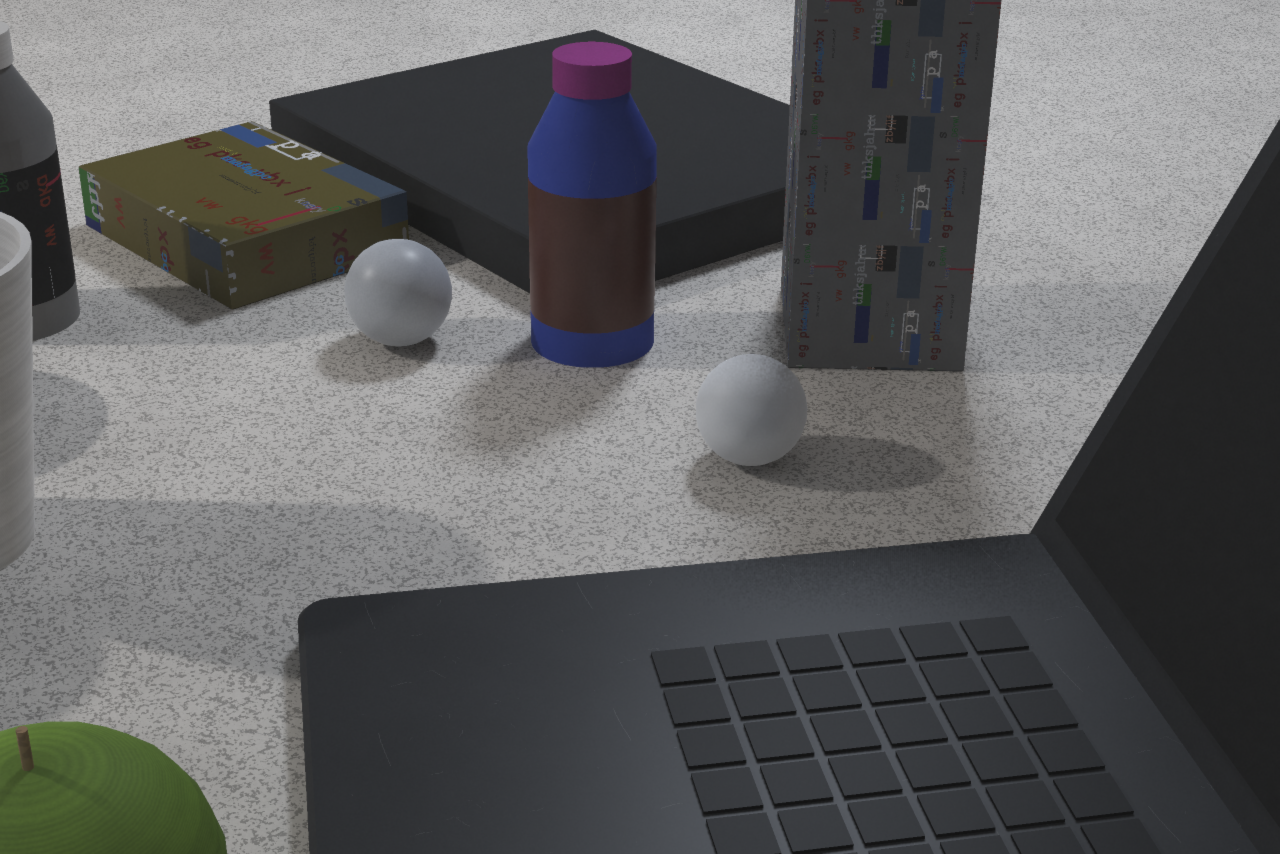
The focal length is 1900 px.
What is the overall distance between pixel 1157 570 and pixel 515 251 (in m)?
0.346

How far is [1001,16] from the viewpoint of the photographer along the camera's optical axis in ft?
3.894

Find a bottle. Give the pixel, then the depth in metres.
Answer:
(592, 213), 0.719 metres

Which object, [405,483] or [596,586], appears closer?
[596,586]

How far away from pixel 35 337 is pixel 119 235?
3.83 inches

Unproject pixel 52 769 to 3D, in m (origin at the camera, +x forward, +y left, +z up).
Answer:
(0.412, 0.127, -0.074)

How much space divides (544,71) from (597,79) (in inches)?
11.78

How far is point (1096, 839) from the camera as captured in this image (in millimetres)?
487

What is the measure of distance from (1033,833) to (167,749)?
0.786 ft

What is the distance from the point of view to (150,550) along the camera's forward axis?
0.628m

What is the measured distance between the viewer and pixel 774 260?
846mm

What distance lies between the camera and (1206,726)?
1.692 ft

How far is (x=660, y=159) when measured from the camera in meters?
0.882

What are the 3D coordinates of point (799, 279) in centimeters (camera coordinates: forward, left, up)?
(73.3, -6.2, 5.7)

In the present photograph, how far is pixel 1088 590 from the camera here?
23.00 inches

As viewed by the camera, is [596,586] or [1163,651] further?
[596,586]

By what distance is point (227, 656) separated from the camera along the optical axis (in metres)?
0.576

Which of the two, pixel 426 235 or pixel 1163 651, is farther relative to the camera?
pixel 426 235
